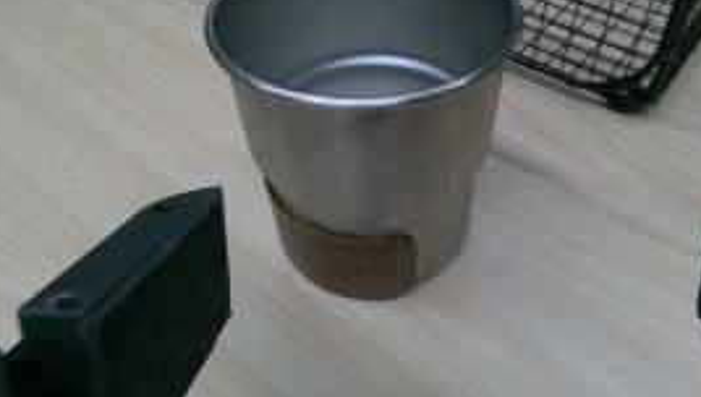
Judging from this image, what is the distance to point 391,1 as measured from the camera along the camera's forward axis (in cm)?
18.0

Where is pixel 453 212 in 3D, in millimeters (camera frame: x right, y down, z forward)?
(31, 4, 169)

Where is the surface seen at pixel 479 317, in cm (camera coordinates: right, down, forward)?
(4.1, 3.7, 17.7)

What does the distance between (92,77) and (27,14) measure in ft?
0.246

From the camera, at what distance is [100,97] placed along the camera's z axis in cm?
25.8

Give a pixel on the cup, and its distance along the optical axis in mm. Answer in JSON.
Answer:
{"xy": [364, 105], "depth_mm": 118}

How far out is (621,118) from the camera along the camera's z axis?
230mm

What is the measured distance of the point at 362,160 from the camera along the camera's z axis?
134 millimetres

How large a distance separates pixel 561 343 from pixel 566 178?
0.069 metres

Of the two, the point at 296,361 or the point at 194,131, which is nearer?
the point at 296,361

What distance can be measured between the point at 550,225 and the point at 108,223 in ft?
0.516

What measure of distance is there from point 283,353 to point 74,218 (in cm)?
9.6

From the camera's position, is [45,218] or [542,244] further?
[45,218]

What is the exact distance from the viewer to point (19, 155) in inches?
9.33

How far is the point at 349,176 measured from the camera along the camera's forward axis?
139 millimetres

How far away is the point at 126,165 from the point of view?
0.754ft

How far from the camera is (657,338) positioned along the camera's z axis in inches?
6.58

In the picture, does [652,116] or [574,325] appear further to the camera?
[652,116]
